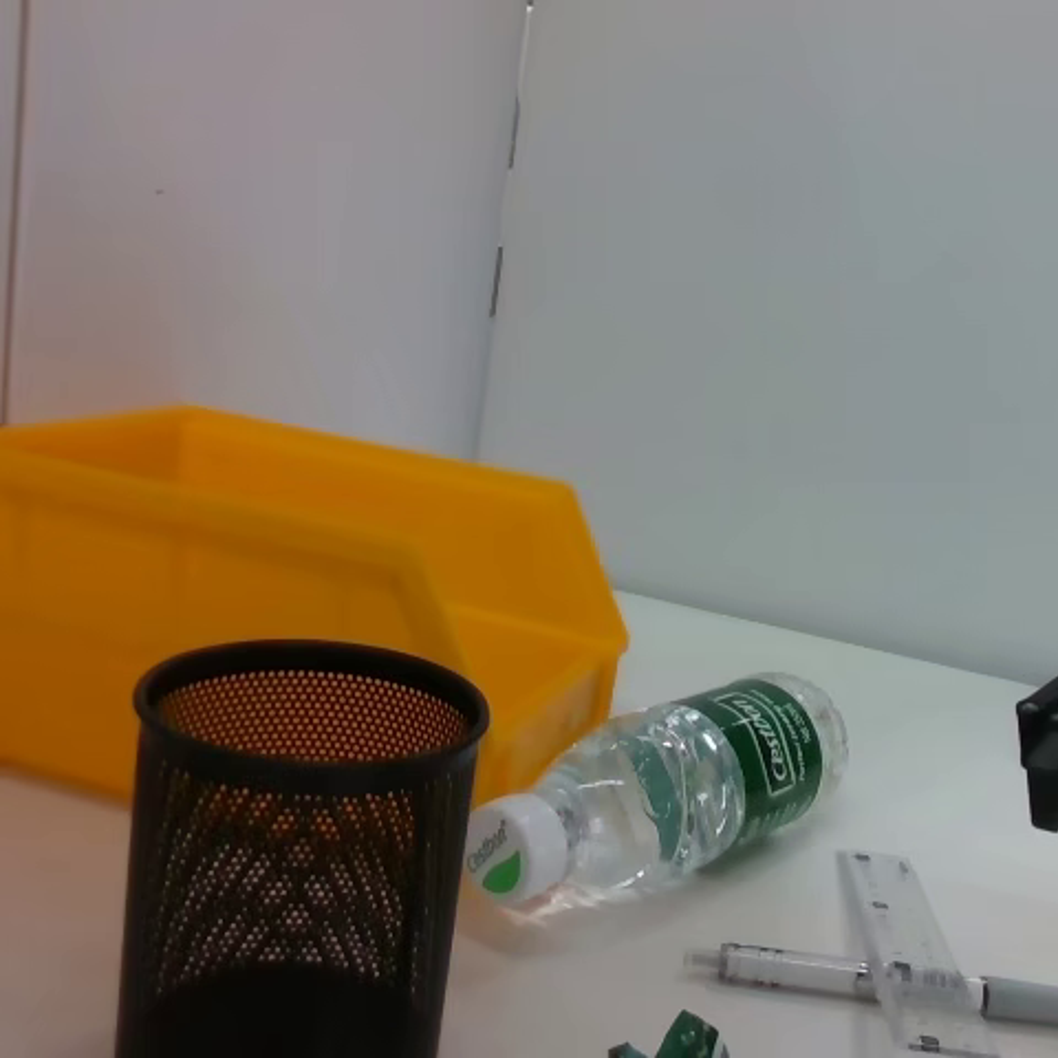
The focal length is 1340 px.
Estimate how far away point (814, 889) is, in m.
0.491
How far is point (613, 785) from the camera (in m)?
0.443
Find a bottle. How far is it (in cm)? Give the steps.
Pixel: (673, 783)
Edge pixels: (614, 719), (691, 870)
Apparent size = sqrt((691 - 614)^2 + (870 - 719)^2) = 169 px
Actual size ≈ 5.8 cm
Distance = focal length * actual size / apparent size = 1340 * 5.8 / 169 = 46.0 cm
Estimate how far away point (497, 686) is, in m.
0.549
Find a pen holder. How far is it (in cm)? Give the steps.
Pixel: (305, 770)
Edge pixels: (130, 845), (460, 862)
Apparent size = sqrt((460 - 130)^2 + (862 - 845)^2) = 330 px
Actual size ≈ 7.3 cm
Distance = focal length * actual size / apparent size = 1340 * 7.3 / 330 = 29.6 cm
